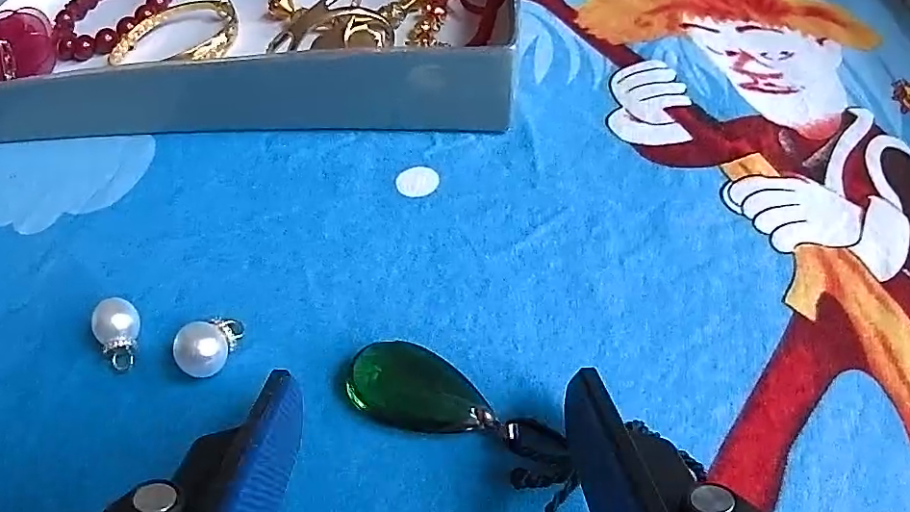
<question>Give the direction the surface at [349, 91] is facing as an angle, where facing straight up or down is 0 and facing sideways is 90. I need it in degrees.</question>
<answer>88</answer>
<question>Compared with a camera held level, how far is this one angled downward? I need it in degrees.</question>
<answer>53</answer>
